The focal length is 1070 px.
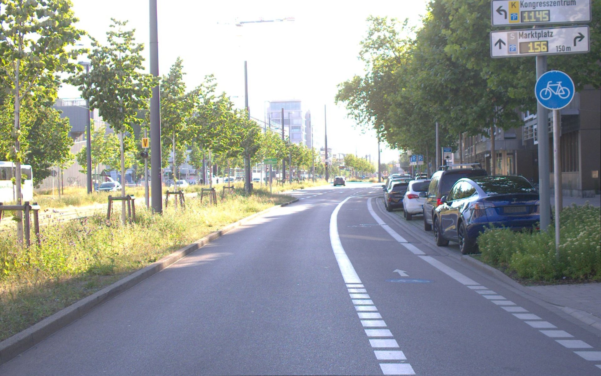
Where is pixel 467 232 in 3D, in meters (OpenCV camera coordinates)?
(3.61, 1.04, 22.96)

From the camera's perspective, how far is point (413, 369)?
849 cm

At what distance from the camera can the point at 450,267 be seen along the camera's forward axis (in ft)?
63.3

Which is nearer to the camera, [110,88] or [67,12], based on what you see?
[67,12]

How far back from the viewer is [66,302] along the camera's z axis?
11790 mm

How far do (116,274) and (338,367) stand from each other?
804 centimetres

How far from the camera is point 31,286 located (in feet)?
44.1

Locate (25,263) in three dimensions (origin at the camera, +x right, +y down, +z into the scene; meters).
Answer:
(-4.13, 1.18, 16.21)

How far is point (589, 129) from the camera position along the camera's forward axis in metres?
53.5

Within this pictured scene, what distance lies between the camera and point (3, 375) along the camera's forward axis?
797 centimetres

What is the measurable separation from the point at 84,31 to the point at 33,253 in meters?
3.69

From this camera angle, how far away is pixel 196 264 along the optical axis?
19304 mm

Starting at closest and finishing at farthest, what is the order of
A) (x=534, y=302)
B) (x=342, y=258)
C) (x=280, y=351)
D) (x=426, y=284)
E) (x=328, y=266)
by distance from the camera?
(x=280, y=351)
(x=534, y=302)
(x=426, y=284)
(x=328, y=266)
(x=342, y=258)

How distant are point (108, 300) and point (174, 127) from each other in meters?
25.6

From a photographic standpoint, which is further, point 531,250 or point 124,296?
point 531,250

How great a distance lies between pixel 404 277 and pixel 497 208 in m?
5.43

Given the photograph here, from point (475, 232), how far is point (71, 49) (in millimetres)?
9353

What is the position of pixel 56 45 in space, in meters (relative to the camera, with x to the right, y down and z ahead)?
(-3.93, -2.24, 17.40)

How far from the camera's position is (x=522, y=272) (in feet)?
57.5

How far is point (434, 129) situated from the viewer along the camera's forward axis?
57198mm

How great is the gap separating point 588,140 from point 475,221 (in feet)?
113

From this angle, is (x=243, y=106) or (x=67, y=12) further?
(x=243, y=106)

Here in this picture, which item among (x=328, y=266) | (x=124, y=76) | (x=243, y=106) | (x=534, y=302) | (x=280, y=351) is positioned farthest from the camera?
(x=243, y=106)
